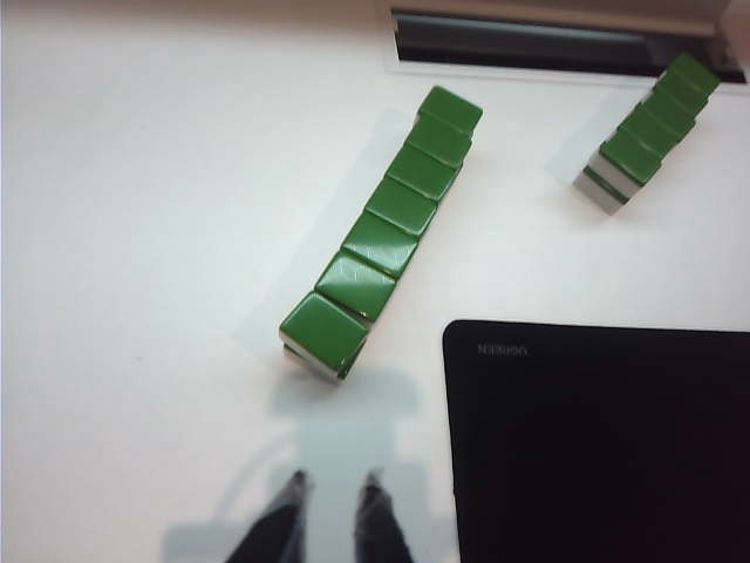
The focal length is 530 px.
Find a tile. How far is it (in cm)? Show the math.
Pixel: (353, 284)
Edge pixels: (325, 269), (385, 302)
Size in the image = √((385 − 325)² + (302 − 269)²) = 68 px
Actual size ≈ 4.2 cm
Depth = focal length × actual size ÷ size in the image = 530 × 4.2 ÷ 68 = 32.7 cm
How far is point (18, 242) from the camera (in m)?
0.34
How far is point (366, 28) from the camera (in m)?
0.49
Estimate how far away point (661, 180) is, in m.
0.48
